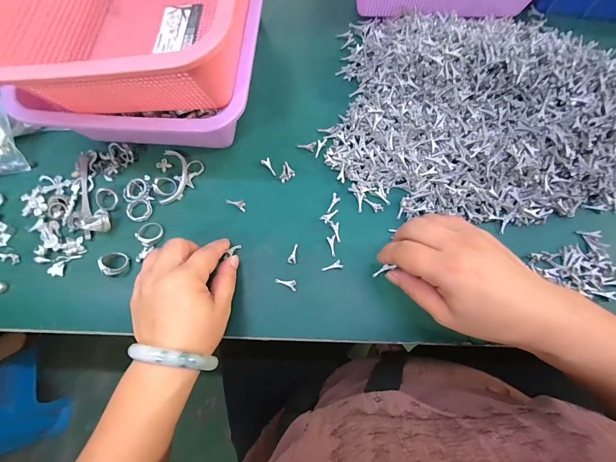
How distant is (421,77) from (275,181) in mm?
198

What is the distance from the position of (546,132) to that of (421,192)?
13.2cm

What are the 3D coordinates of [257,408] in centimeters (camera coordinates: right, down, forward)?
(-7.4, 25.9, 43.7)

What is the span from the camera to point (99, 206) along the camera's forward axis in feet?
1.046

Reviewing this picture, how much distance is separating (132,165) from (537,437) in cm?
41.6

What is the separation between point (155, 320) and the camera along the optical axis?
229 mm

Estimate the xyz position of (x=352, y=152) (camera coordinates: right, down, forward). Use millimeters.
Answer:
(49, -87, 330)

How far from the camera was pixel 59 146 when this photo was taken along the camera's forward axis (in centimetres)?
34.4

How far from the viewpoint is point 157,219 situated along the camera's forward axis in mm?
316

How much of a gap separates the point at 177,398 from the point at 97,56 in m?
0.353

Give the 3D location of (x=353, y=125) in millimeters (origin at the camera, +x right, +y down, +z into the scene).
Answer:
(52, -120, 340)

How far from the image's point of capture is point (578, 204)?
12.33 inches

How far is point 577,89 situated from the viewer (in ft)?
0.984

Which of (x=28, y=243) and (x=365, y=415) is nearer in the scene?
(x=365, y=415)

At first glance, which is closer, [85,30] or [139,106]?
[139,106]

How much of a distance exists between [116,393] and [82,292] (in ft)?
0.408

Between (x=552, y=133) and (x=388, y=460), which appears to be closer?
(x=388, y=460)

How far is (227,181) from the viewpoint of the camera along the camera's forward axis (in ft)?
1.090

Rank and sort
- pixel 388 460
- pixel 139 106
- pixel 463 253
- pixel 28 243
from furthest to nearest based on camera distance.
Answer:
1. pixel 28 243
2. pixel 139 106
3. pixel 463 253
4. pixel 388 460

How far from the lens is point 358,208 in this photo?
0.319 meters

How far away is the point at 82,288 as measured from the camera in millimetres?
297

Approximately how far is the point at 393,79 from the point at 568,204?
0.229 metres

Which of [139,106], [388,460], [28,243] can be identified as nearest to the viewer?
[388,460]
